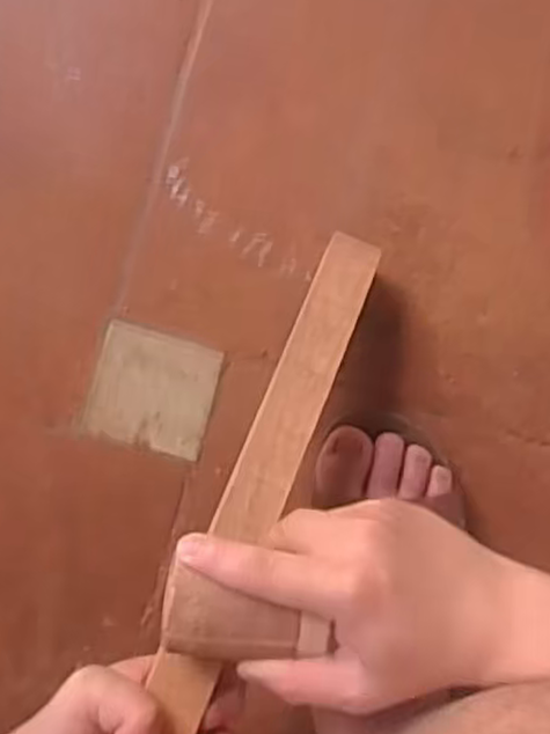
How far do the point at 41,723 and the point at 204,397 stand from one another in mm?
208

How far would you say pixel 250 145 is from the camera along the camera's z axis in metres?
0.528

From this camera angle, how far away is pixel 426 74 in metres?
0.517

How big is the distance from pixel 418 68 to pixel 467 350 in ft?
0.606

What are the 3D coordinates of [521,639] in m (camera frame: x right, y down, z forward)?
(0.110, 0.119, 0.372)

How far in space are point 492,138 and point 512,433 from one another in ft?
0.641

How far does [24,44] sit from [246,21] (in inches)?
5.41

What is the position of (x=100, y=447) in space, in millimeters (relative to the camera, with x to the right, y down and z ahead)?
(-112, 50, 564)

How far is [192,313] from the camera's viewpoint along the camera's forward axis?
21.50 inches

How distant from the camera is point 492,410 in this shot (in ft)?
1.800

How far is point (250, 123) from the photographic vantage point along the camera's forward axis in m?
0.526

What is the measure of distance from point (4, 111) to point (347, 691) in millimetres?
393

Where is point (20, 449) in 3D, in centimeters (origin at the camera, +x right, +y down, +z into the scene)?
(-16.3, 5.1, 56.7)

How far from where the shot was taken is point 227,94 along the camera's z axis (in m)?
0.523

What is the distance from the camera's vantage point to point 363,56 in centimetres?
51.6

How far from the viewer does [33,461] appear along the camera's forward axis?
567 mm

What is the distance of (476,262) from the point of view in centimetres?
53.2

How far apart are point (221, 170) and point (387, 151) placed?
0.351ft
